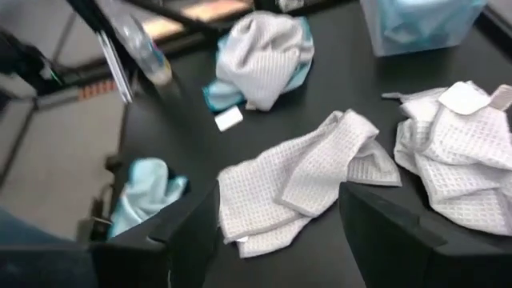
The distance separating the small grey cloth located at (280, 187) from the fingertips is 276 mm.
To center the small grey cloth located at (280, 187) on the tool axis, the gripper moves 24 mm to the right and 135 mm down.
